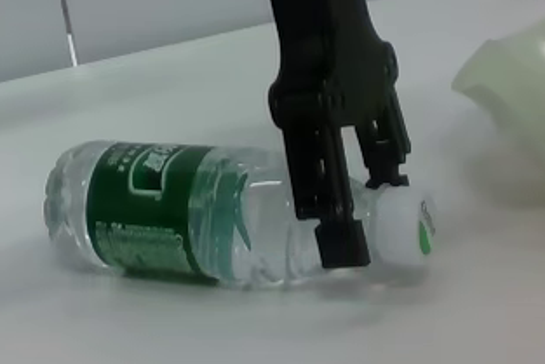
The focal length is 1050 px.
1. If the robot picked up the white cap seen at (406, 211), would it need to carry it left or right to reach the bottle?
left
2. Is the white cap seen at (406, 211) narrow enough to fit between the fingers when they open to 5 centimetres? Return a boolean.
true
